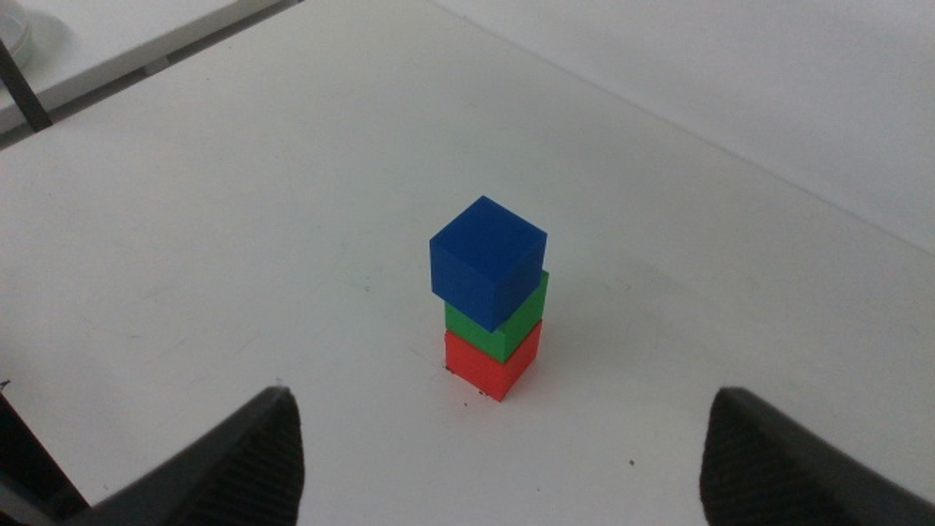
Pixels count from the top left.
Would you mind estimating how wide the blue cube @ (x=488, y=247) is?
It measures about 2.7 inches.
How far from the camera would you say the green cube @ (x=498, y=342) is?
Somewhere near 16.5 inches.
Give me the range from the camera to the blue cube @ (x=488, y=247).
Somewhere near 14.7 inches.
